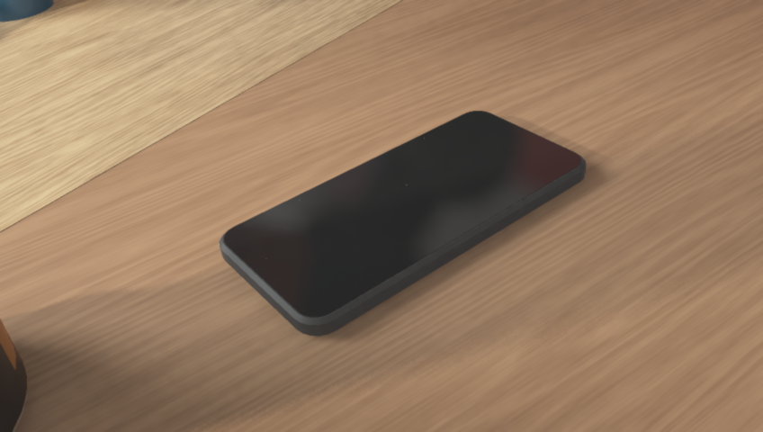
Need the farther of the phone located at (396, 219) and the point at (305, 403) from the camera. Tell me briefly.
The phone located at (396, 219) lies farther out.
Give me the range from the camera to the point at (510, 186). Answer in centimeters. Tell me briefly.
I'd estimate 29.2 cm.
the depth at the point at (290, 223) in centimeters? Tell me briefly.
28.4 cm from the camera.
